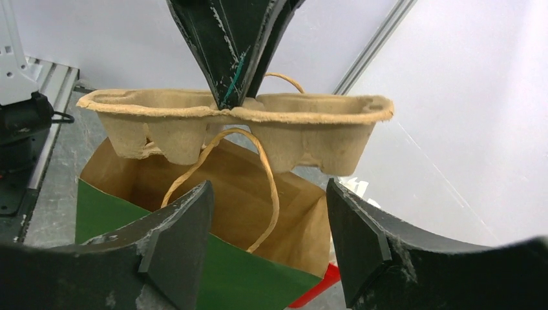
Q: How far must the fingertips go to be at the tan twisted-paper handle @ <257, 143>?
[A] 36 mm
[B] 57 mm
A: [A] 36 mm
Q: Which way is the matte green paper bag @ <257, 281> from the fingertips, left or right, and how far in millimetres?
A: left: 11 mm
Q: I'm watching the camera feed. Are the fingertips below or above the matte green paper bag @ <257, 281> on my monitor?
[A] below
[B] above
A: [B] above
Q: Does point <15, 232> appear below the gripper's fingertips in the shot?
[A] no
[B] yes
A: [B] yes
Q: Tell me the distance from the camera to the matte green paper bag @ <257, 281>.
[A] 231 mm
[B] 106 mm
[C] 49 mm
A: [A] 231 mm
